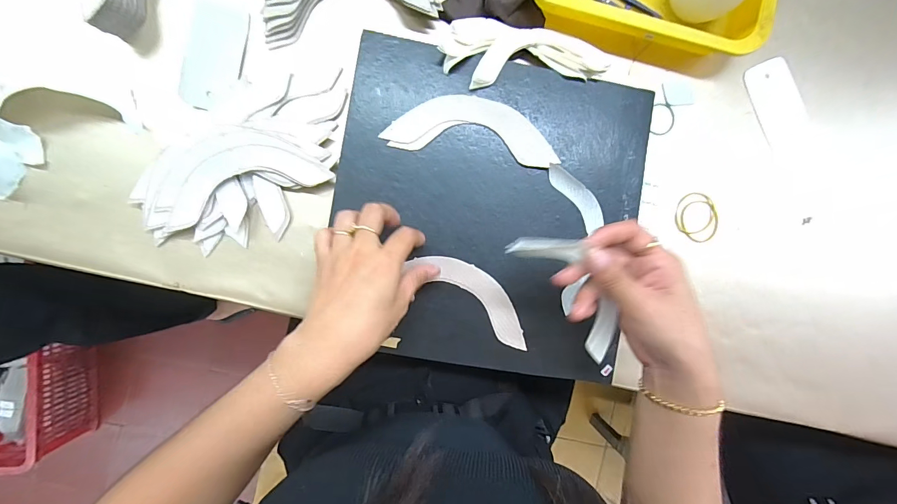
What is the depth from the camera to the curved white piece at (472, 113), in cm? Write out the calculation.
Opposite edges: (378, 134), (559, 158)
Physical span parallel to the image plane ≈ 17.8 cm
Apparent span = √((559 − 378)² + (158 − 134)²) = 183 px
Focal length ≈ 380 px
Distance = focal length × physical span / apparent span = 380 × 17.8 / 183 = 37.0 cm
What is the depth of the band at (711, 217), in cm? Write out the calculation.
Opposite edges: (696, 192), (696, 243)
Physical span parallel to the image plane ≈ 5.6 cm
Apparent span = 243 − 192 = 51 px
Distance = focal length × physical span / apparent span = 380 × 5.6 / 51 = 41.7 cm
